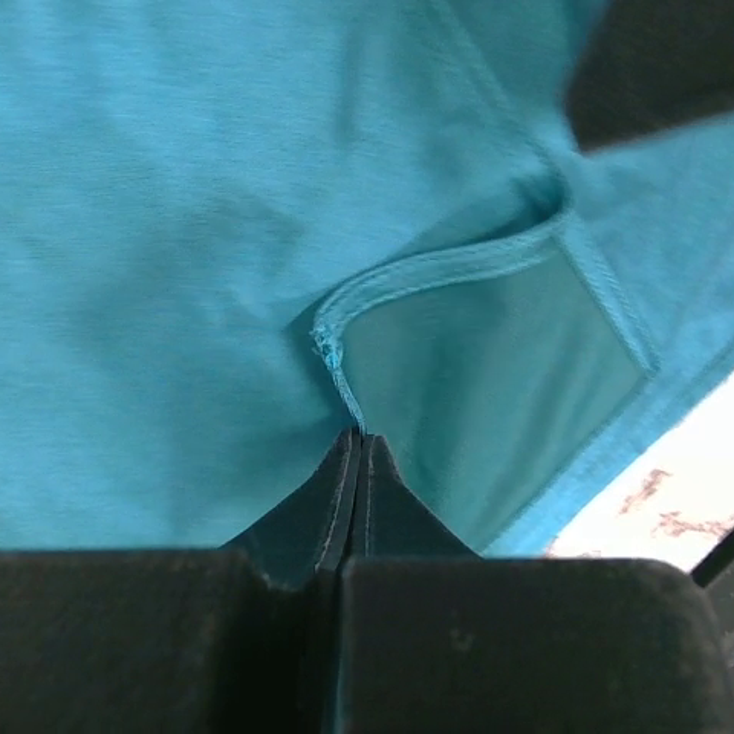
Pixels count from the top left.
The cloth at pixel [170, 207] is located 2.8 inches from the end effector's fingertips.
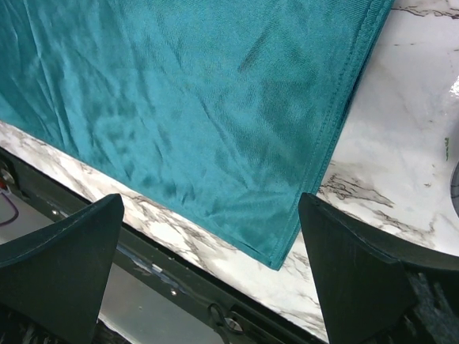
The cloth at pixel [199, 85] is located 3.5 inches from the end effector's fingertips.
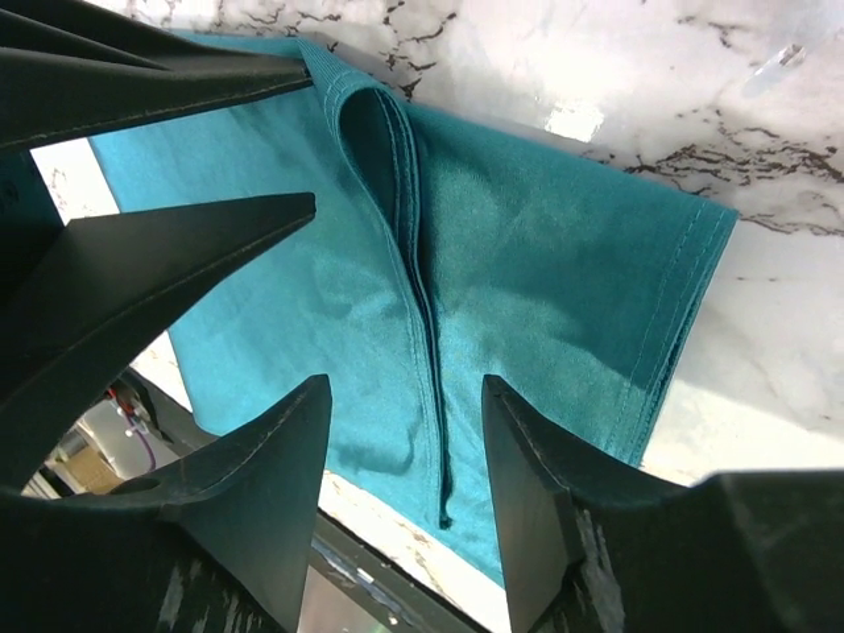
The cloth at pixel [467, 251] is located 1.8 inches from the end effector's fingertips.
